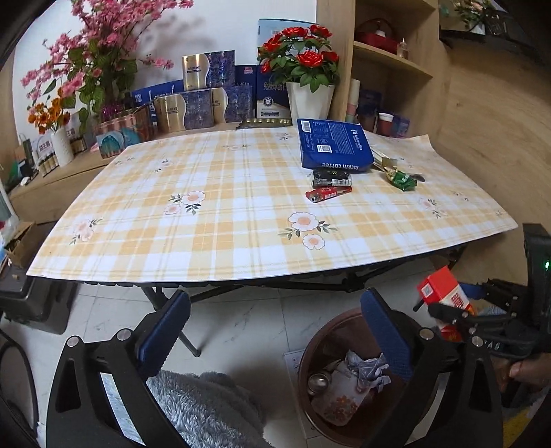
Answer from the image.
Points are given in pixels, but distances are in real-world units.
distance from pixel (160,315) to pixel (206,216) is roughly 21 cm
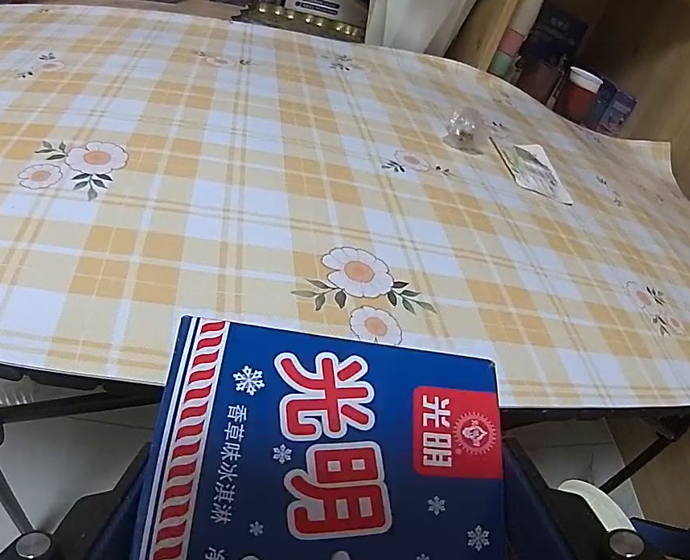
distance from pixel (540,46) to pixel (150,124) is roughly 93 cm
